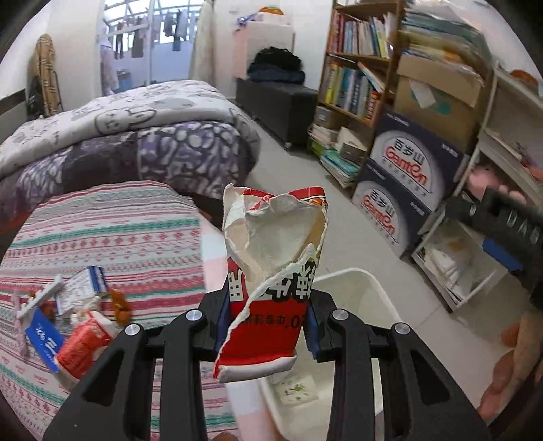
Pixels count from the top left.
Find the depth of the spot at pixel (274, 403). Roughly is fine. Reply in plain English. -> 7 inches or so.
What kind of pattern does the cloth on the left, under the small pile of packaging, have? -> Multicoloured stripes
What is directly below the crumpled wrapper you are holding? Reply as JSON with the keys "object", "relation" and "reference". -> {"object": "white bin", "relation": "below", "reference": "crumpled wrapper"}
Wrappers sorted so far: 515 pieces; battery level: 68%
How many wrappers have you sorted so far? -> You have sorted 515 pieces so far.
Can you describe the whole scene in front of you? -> You are in a lived-in bedroom, holding a crumpled red and white wrapper between your black gripper fingers above a white bin. To the left, a striped cloth holds a small pile of packaging, with a bed covered in patterned bedding behind it. Further back are a window with clothes hanging by it, a tall shelf of books and some stacked boxes.
